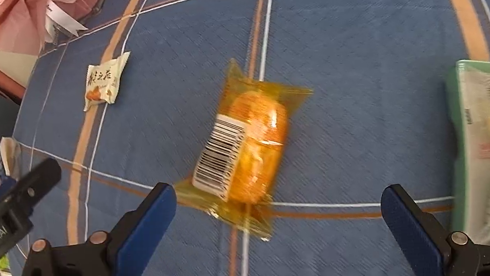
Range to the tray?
5.3 inches, roughly.
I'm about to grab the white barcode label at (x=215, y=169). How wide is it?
Approximately 0.8 inches.
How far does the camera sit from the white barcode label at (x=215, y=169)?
Looks like 5.6 inches.
